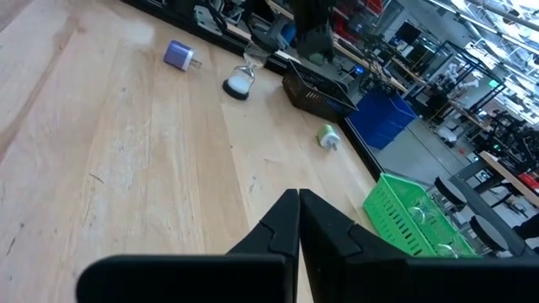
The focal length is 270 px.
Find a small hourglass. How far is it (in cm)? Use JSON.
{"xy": [263, 45], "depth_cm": 39.0}
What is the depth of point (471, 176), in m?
2.222
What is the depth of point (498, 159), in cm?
210.5
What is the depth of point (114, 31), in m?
0.374
